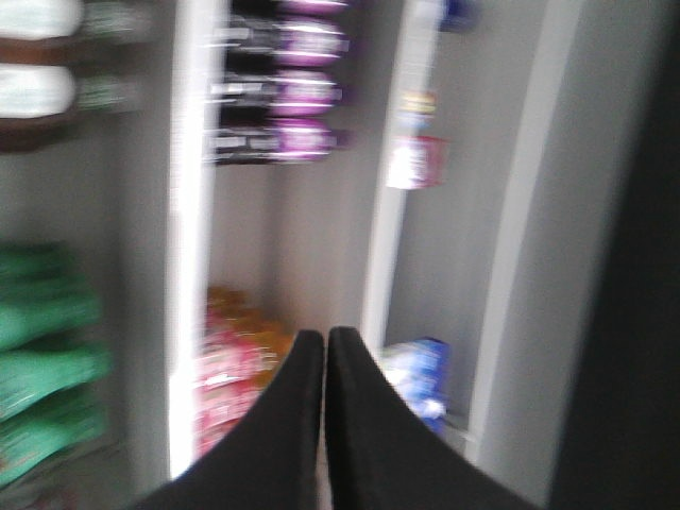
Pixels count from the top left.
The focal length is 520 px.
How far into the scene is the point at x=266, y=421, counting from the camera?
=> 7.9 cm
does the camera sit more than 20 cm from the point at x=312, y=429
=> No
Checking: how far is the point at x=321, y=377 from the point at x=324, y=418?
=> 1.7 cm
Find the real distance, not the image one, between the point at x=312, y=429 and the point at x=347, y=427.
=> 0.6 cm
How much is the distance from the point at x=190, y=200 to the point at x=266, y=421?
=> 47.6 cm
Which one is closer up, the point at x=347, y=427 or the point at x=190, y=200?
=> The point at x=347, y=427
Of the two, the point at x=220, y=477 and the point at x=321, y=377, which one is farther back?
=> The point at x=321, y=377
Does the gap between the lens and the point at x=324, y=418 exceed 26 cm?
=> No
